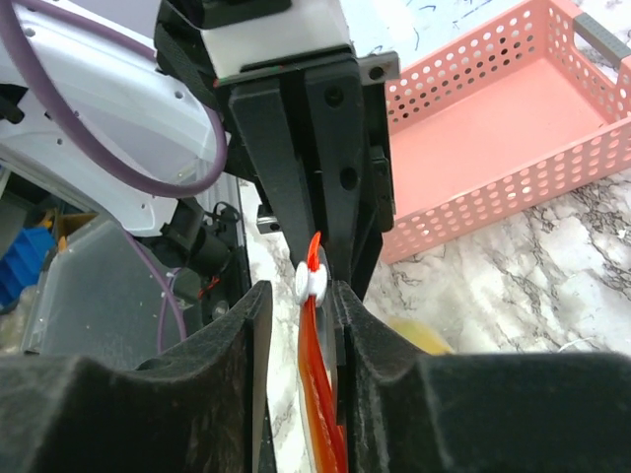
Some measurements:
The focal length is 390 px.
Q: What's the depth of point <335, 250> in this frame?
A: Seen from the camera, point <335, 250> lies at a depth of 16.5 centimeters.
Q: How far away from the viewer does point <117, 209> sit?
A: Seen from the camera, point <117, 209> lies at a depth of 43.2 centimeters.
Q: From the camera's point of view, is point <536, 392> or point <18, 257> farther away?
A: Comparing point <18, 257> with point <536, 392>, the object at greater depth is point <18, 257>.
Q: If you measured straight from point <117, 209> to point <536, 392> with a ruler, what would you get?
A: The actual distance between point <117, 209> and point <536, 392> is close to 46.9 centimeters.
